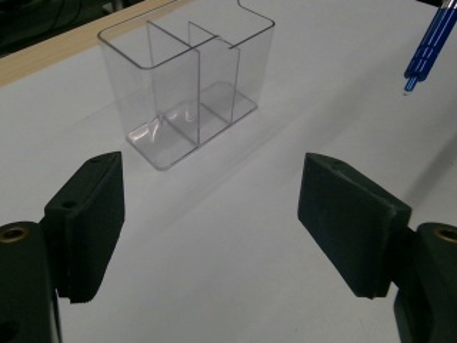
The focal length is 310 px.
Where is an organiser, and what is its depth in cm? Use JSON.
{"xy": [190, 79], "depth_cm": 21.7}
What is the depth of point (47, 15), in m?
1.753
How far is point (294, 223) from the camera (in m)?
0.235
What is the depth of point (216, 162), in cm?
27.3
